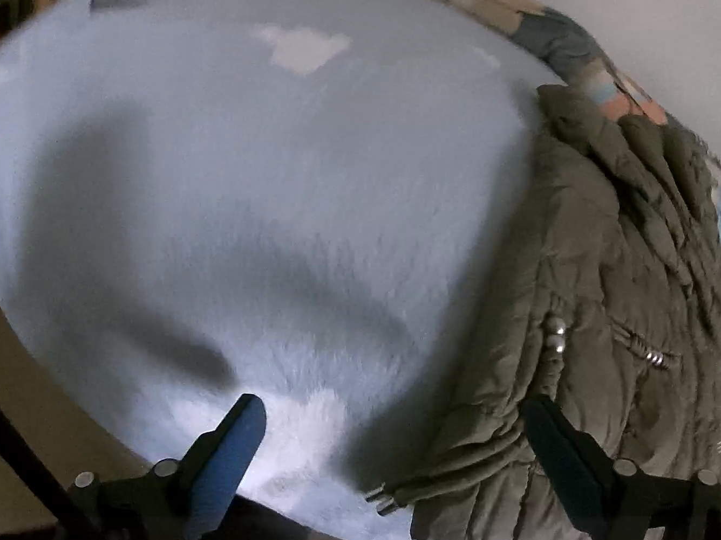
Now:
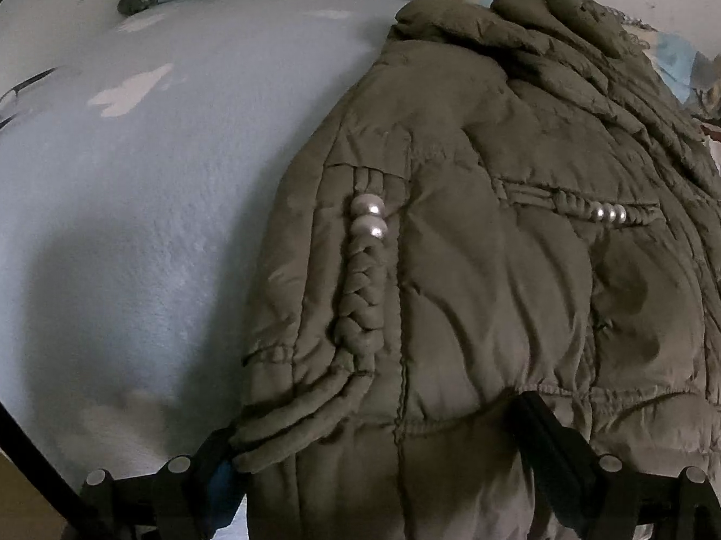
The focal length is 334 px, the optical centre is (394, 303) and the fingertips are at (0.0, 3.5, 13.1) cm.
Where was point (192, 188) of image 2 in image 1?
[411, 223]
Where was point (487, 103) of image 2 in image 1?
[613, 246]
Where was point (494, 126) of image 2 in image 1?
[614, 270]
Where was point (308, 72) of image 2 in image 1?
[482, 133]
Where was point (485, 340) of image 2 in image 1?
[592, 428]
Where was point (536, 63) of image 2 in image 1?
[644, 211]
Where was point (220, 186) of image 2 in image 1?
[437, 236]
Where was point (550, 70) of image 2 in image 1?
[652, 221]
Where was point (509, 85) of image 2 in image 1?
[620, 222]
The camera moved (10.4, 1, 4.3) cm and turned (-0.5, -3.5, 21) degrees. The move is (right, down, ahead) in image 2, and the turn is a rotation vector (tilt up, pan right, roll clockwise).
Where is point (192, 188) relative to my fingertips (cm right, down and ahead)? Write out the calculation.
Same point in image 1: (411, 223)
Lens distortion: too large to triangulate
Depth ≈ 14.2 cm
Right of the camera ≈ -10.4 cm
Down from the camera ≈ -6.0 cm
From the fingertips = (right, down, depth) − fingertips = (-10.4, -6.0, 14.2) − (0.0, 3.5, 13.1) = (-10.4, -9.5, 1.1) cm
Between the fingers? no
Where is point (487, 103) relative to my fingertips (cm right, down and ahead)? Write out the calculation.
Same point in image 1: (613, 246)
Lens distortion: too large to triangulate
Depth ≈ 16.5 cm
Right of the camera ≈ 5.5 cm
Down from the camera ≈ -11.8 cm
From the fingertips = (right, down, depth) − fingertips = (5.5, -11.8, 16.5) − (0.0, 3.5, 13.1) = (5.5, -15.3, 3.4) cm
Between the fingers? no
